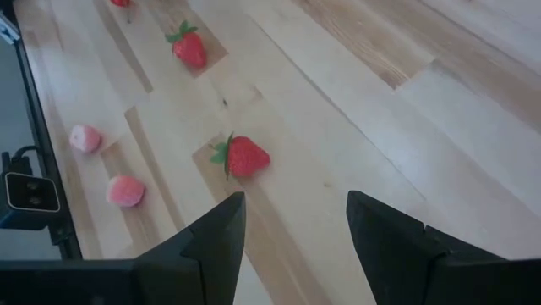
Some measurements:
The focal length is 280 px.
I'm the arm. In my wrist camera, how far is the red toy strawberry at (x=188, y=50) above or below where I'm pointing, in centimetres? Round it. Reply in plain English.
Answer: The TCP, moving up or down in the tool frame to center on the red toy strawberry at (x=188, y=50), needs to go 6 cm up.
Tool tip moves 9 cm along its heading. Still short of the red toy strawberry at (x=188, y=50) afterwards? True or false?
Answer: True
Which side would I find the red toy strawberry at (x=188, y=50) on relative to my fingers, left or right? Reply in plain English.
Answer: Relative to the end effector, the red toy strawberry at (x=188, y=50) falls on the left.
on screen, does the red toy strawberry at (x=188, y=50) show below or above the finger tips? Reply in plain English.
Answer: In the frame, the red toy strawberry at (x=188, y=50) is above the finger tips.
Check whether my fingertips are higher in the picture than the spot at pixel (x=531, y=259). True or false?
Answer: True.
